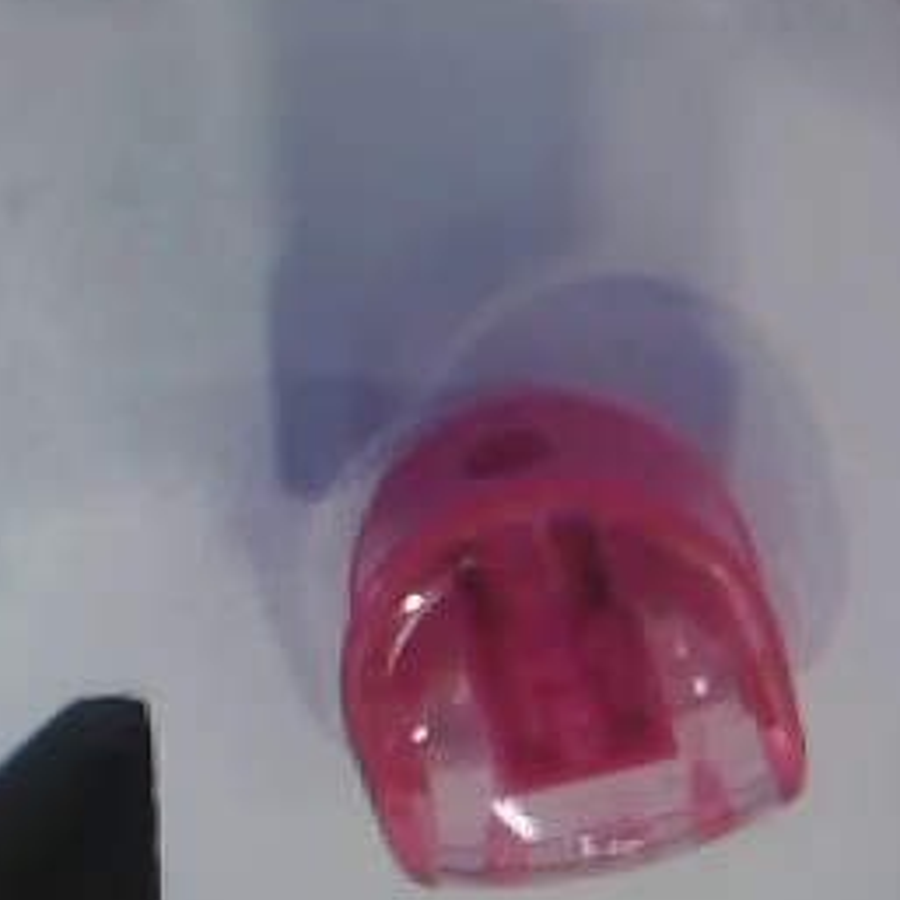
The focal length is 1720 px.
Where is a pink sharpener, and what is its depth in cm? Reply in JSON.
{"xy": [572, 639], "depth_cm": 13.7}
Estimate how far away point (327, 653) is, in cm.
15.5
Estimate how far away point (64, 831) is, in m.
0.10
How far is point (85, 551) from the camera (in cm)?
14.9
